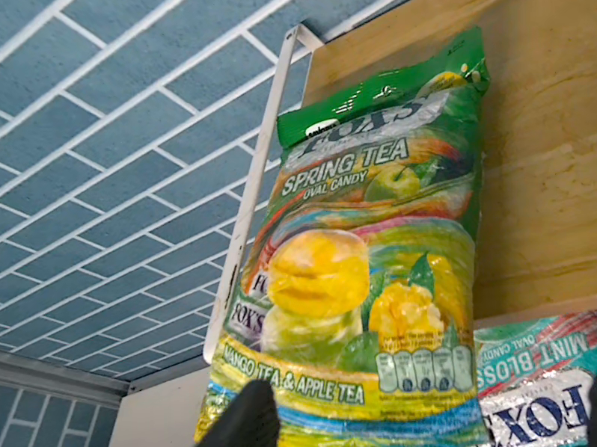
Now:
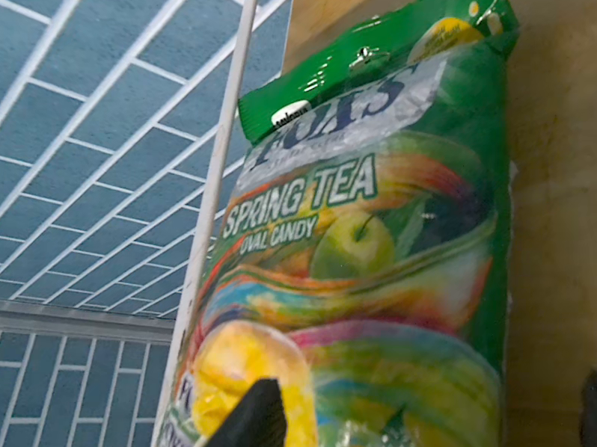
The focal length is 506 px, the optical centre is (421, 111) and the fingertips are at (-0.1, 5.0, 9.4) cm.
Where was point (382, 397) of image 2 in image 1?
[414, 250]
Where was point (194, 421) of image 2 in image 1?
[268, 297]
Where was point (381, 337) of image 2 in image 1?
[414, 224]
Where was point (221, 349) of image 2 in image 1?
[294, 250]
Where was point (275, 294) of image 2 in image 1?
[338, 213]
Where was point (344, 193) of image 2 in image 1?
[386, 157]
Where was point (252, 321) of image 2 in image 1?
[321, 229]
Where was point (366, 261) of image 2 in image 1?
[402, 190]
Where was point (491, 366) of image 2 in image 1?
[472, 239]
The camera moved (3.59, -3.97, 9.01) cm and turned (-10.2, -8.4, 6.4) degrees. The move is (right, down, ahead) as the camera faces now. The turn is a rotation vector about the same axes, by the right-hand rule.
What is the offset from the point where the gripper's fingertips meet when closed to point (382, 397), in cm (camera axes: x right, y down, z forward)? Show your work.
Match in image 1: (414, 250)
Lens distortion: small
Without the rotation = (414, 250) rotated by (10.2, 8.4, -6.4) degrees = (498, 153)
Parallax in y = 153 - 397 = -244 px
Pixels from centre = 153 - 111 = 42 px
Depth = (focal length * move down - pixels from centre * move ahead) / parallax = (506 * (-3.97) - 42 * 9.01) / (-244) = (-2008.82 - 378.42) / (-244) = -2387.24 / (-244) = 9.8 cm
Right of the camera ≈ -0.8 cm
Down from the camera ≈ 5.2 cm
From the fingertips = (right, down, depth) - fingertips = (-0.8, 5.2, 9.8) - (-0.1, 5.0, 9.4) = (-0.7, 0.2, 0.4) cm
If I closed now, would that point be between the fingertips? yes
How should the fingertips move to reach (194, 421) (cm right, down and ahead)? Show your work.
Match in image 1: (268, 297)
Lens distortion: small
Without the rotation = (268, 297) rotated by (10.2, 8.4, -6.4) degrees = (366, 207)
Parallax in y = 207 - 421 = -214 px
Pixels from centre = 207 - 111 = 96 px
Depth = (focal length * move down - pixels from centre * move ahead) / parallax = (506 * (-3.97) - 96 * 9.01) / (-214) = (-2008.82 - 864.96) / (-214) = -2873.78 / (-214) = 13.4 cm
Right of the camera ≈ -6.1 cm
Down from the camera ≈ 7.7 cm
From the fingertips = (right, down, depth) - fingertips = (-6.1, 7.7, 13.4) - (-0.1, 5.0, 9.4) = (-6.0, 2.7, 4.0) cm
If I closed now, would that point be between the fingertips? no
